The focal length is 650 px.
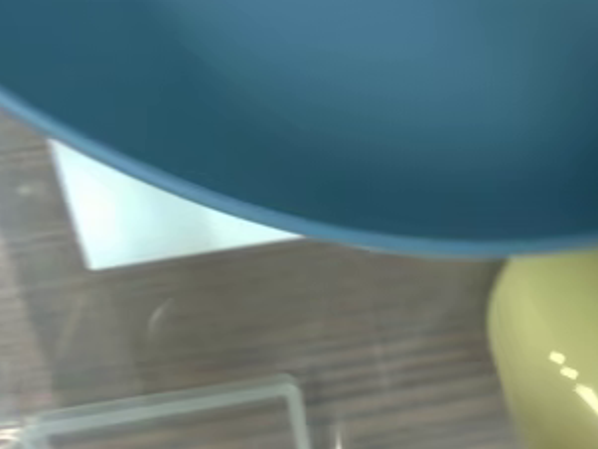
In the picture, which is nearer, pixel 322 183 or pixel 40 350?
pixel 322 183

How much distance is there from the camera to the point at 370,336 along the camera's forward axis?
0.580ft

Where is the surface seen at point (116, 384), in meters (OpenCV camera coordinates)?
(-0.047, 0.043, 0.181)

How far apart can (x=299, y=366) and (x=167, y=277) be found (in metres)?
0.042

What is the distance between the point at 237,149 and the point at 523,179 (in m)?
0.043

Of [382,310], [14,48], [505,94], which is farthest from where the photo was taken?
[382,310]

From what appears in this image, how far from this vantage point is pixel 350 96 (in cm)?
11.3

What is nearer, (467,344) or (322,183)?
(322,183)

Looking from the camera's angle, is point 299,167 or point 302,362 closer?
point 299,167

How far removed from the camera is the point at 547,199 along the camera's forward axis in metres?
0.092

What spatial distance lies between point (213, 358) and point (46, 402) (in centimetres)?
4.4

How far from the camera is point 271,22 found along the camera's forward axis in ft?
0.386

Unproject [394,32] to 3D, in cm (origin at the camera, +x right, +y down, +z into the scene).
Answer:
(1.8, -3.5, 12.0)

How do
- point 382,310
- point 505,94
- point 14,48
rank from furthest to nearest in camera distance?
point 382,310, point 505,94, point 14,48

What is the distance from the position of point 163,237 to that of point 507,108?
91 mm

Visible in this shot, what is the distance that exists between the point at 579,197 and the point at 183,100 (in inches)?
2.34

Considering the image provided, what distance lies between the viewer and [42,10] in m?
0.096

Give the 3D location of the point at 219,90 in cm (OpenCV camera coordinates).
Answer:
(-1.1, -2.0, 10.6)

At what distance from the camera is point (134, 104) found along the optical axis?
92 millimetres

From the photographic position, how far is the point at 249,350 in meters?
0.178

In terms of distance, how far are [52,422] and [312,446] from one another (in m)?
0.069

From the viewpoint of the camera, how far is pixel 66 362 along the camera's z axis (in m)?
0.179

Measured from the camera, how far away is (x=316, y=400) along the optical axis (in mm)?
183
